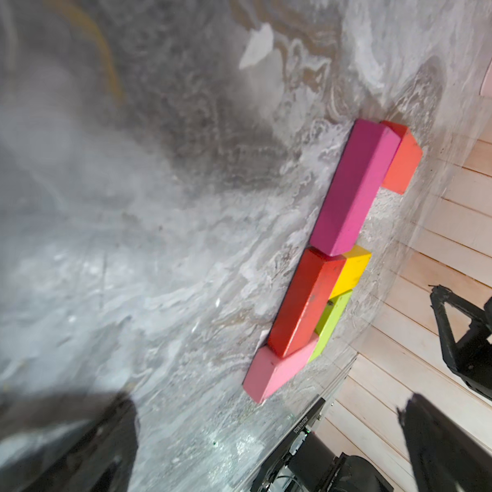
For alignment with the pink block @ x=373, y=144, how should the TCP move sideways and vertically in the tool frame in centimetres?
right: 4.5 cm, up: 7.2 cm
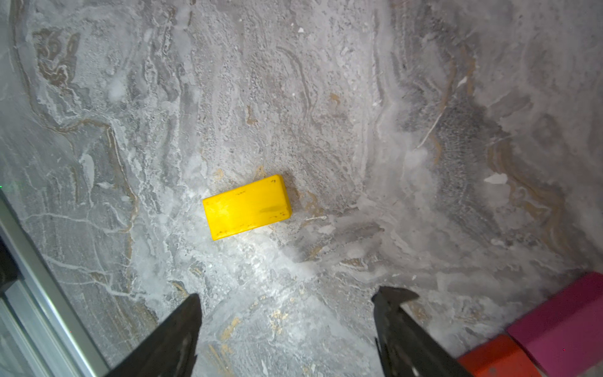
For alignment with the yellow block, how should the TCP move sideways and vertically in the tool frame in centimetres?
left: 2.7 cm, up: 1.1 cm
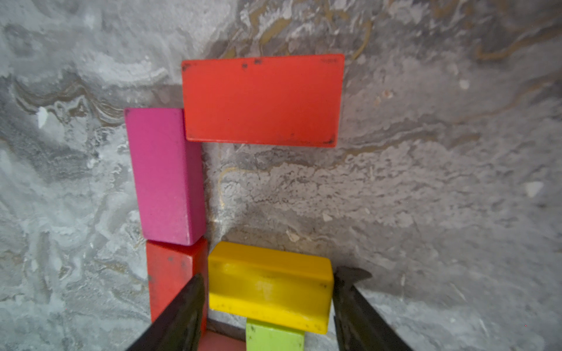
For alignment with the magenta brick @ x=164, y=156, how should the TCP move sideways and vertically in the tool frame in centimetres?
left: 4.6 cm, up: 5.6 cm
